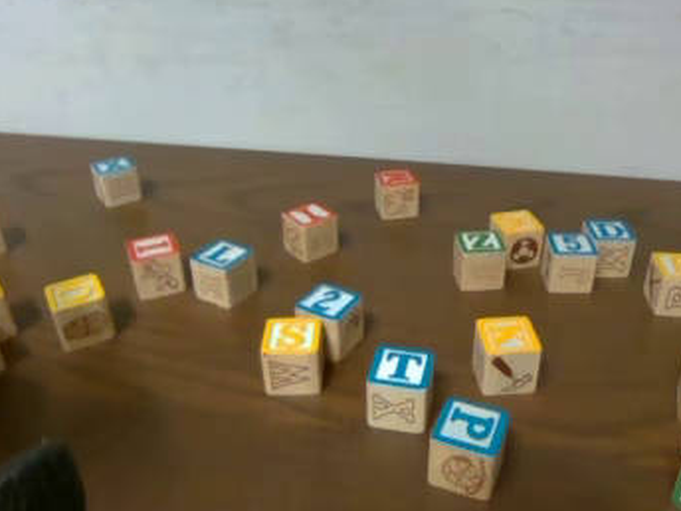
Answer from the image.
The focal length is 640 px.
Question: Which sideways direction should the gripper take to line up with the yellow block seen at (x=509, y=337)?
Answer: right

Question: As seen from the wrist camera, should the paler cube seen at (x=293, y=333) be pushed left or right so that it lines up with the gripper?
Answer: right

